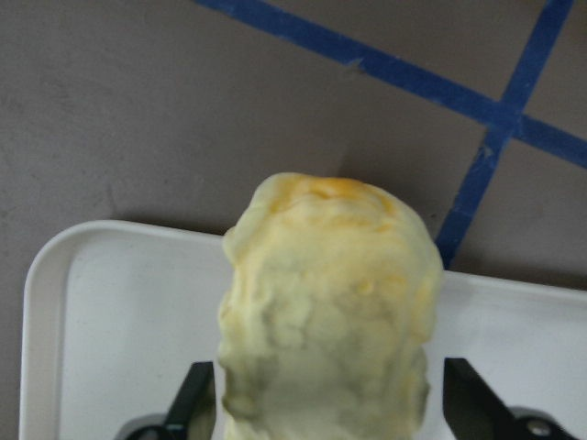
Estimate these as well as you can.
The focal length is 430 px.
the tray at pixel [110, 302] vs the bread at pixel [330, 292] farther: the tray
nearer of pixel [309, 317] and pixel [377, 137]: pixel [309, 317]
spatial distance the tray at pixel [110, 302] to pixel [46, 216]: 0.04 metres
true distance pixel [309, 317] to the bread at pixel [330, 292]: 0.01 metres
